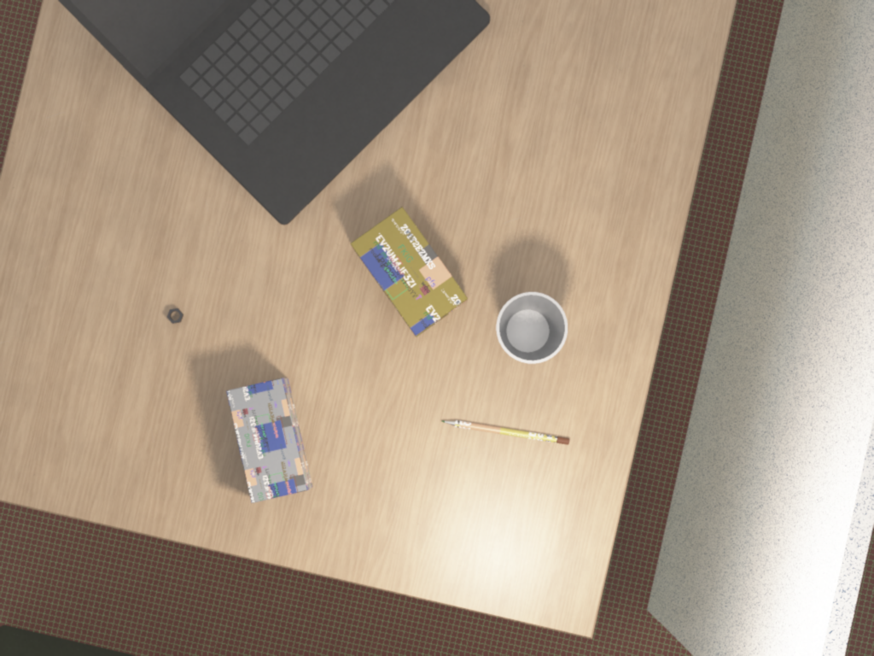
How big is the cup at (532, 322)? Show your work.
Real span ≈ 7.8 cm
Edges: (532, 292), (532, 363)
Span in pixels = 363 - 292 = 71 px
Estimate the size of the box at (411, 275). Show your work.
Real span ≈ 12.5 cm
Edges: (376, 225), (442, 318)
Span in pixels = √((442 - 376)² + (318 - 225)²) = 114 px
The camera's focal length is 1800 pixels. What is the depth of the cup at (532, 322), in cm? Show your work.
Depth = focal length · real span / span in pixels = 1800 · 7.8 / 71 = 197.7 cm
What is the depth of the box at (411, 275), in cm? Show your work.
Depth = focal length · real span / span in pixels = 1800 · 12.5 / 114 = 197.4 cm
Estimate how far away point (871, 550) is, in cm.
269.4
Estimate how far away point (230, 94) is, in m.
2.047
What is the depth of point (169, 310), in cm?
204.1
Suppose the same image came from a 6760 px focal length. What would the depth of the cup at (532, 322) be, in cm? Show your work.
Depth = focal length · real span / span in pixels = 6760 · 7.8 / 71 = 742.6 cm
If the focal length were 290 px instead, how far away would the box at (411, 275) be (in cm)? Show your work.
Depth = focal length · real span / span in pixels = 290 · 12.5 / 114 = 31.8 cm
